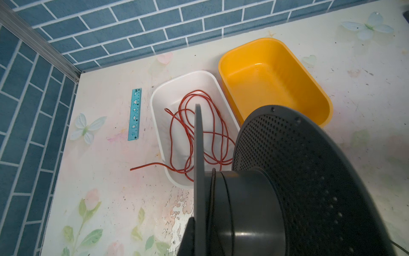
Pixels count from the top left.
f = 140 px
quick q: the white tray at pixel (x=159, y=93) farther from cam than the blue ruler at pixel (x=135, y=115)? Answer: no
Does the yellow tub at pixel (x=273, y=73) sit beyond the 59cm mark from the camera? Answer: no
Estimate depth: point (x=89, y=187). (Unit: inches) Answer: 14.3in
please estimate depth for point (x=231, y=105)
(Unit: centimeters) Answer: 35.0cm
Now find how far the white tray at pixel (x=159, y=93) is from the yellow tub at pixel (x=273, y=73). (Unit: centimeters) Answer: 30.7cm
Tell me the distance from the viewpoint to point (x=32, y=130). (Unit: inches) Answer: 15.6in
